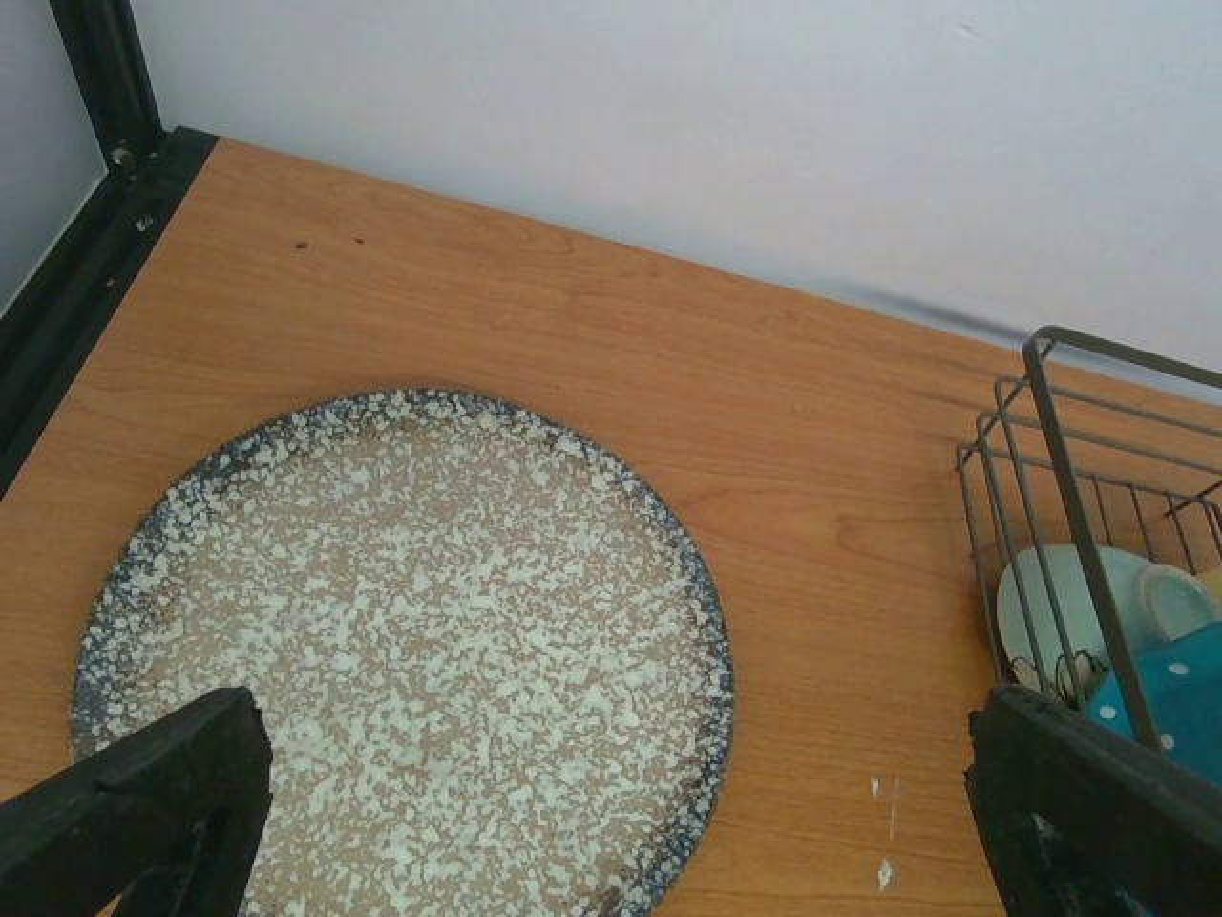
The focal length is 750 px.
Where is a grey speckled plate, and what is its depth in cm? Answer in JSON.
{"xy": [468, 619], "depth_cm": 34.7}
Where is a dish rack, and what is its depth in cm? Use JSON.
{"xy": [1104, 457], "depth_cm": 54.7}
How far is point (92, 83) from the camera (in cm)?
44.7
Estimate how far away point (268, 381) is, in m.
0.39
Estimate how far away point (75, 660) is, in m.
0.30
